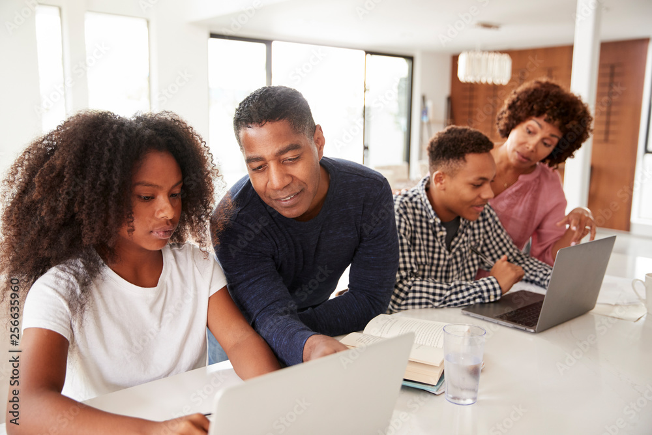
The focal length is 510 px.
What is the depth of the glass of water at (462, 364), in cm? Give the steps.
Edges: (464, 324), (464, 405)
Real size ≈ 15.1 cm
Apparent size = 405 − 324 = 81 px
Depth = focal length × real size ÷ apparent size = 510 × 15.1 ÷ 81 = 95.1 cm
